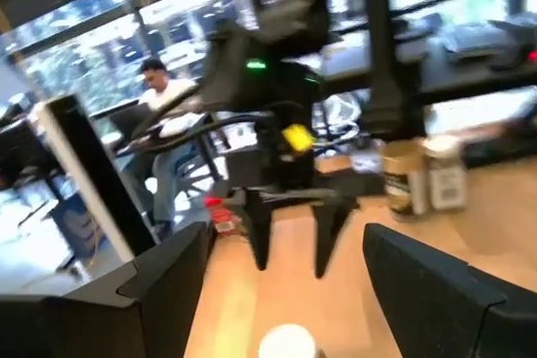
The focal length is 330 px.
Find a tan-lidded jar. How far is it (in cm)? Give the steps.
Location: (402, 152)
Endpoints: (401, 140), (409, 221)
Size in the image = √((409 − 401)² + (221 − 140)²) = 81 px
Physical size ≈ 12.0 cm
Depth = focal length × physical size / size in the image = 330 × 12.0 / 81 = 48.9 cm
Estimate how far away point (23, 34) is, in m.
3.161
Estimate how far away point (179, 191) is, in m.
2.660
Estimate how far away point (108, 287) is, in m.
0.063
